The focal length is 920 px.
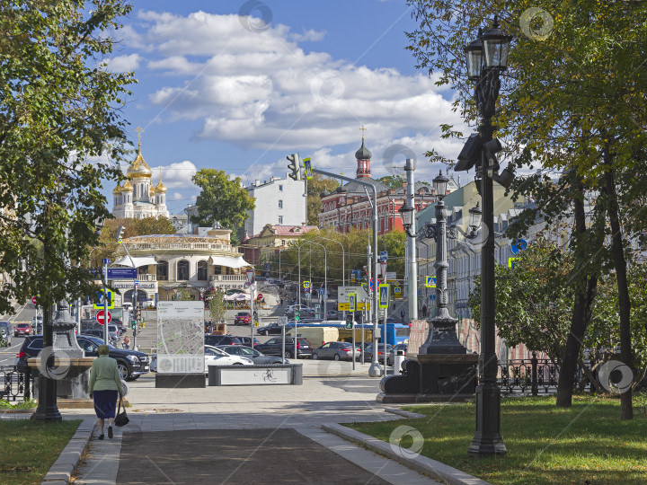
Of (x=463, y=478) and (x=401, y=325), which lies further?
(x=401, y=325)

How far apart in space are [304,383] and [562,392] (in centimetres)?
1556

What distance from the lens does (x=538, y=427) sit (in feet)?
48.9

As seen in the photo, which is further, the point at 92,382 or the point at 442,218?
the point at 442,218

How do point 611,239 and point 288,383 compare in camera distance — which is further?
point 288,383

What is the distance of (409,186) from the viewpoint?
119 feet

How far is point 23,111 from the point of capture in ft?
43.3

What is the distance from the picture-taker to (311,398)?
26326 mm

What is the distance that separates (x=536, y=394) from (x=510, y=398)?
1.40 m

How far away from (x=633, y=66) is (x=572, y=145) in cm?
366

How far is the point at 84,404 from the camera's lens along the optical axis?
71.8 ft

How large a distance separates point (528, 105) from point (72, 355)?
1310cm

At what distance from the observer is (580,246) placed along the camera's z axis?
16551 millimetres

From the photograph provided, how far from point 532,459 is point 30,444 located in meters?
7.29

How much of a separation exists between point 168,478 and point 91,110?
6191 mm

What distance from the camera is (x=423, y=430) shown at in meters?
15.4

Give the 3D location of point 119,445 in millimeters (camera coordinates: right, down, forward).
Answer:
(-3234, 3220, 14513)

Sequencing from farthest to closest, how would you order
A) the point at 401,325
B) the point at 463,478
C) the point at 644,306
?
the point at 401,325 → the point at 644,306 → the point at 463,478

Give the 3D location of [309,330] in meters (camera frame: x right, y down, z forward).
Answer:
(-0.96, 6.07, 63.02)

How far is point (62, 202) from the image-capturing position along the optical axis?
14908mm

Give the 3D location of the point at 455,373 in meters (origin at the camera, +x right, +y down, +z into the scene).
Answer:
(3.40, 3.38, 23.80)

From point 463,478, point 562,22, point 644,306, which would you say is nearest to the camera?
point 463,478

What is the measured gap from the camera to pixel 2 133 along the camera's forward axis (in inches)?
503
